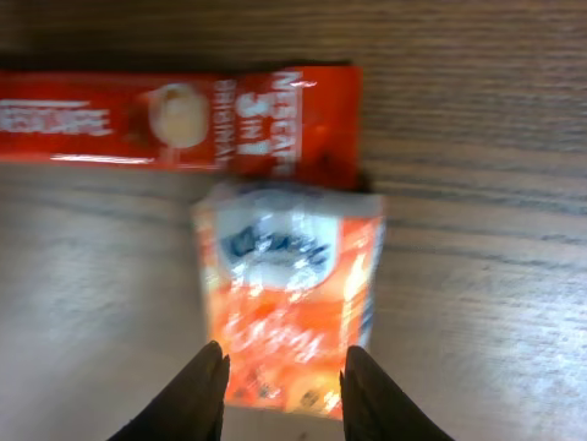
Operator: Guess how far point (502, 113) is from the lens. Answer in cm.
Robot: about 11.4 centimetres
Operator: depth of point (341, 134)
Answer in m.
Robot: about 0.116 metres
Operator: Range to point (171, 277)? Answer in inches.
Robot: about 6.1 inches
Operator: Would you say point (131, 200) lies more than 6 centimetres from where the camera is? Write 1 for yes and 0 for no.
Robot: 1
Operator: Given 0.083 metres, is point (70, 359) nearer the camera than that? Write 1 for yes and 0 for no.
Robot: 0
